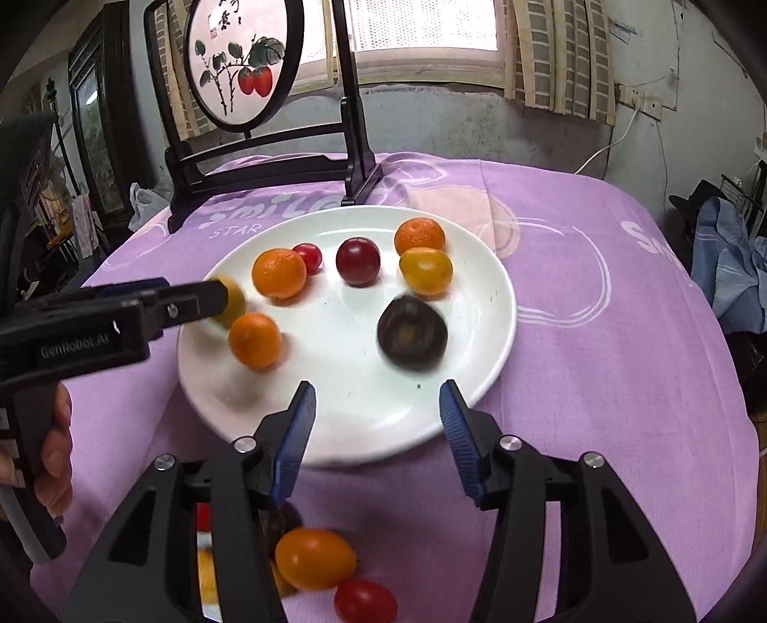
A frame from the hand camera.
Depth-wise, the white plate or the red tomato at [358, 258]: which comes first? The white plate
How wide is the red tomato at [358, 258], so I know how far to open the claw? Approximately 36 mm
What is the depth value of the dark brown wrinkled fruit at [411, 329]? Approximately 179 mm
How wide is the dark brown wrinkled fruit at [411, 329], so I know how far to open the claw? Approximately 46 mm
